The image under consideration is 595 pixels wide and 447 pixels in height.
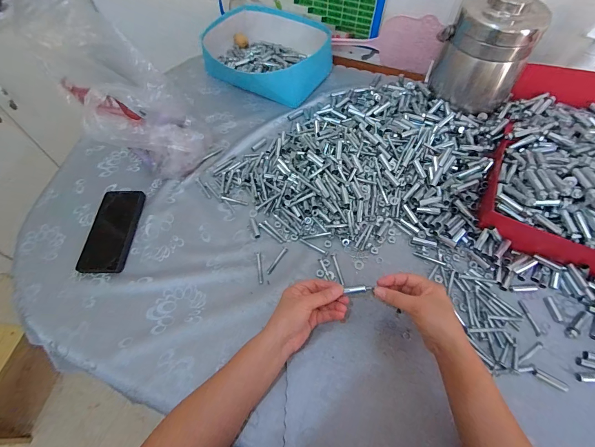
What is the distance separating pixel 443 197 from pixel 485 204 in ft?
0.217

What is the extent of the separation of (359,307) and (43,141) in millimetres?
1292

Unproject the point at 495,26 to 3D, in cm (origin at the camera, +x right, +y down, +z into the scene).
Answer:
(34.5, -34.2, 52.7)

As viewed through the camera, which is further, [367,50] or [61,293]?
[367,50]

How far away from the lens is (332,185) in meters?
0.562

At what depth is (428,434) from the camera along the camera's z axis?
388 millimetres

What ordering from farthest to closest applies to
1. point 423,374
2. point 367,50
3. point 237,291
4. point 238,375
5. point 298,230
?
point 367,50, point 298,230, point 237,291, point 423,374, point 238,375

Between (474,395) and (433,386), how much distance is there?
0.084 metres

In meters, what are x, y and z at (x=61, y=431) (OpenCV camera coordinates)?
(-0.780, 0.687, 1.003)

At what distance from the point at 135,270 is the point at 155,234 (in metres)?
0.072

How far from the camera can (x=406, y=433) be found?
38.9cm

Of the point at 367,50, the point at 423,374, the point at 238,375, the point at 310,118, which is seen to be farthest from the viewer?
the point at 367,50

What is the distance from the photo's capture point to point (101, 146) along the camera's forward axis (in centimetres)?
67.3

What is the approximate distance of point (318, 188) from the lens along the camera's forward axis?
0.561 metres

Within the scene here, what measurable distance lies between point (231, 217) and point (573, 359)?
57.1 cm

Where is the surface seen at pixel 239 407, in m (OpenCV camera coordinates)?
(-0.069, 0.221, 0.364)

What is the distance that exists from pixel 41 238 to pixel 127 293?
0.689ft

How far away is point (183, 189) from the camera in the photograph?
60.2 centimetres

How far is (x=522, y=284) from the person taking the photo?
0.487 metres

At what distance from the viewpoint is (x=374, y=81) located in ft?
2.497

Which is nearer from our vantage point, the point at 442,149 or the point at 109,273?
the point at 109,273

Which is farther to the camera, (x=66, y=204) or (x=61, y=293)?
(x=66, y=204)

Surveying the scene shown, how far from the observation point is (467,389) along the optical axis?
0.345 metres
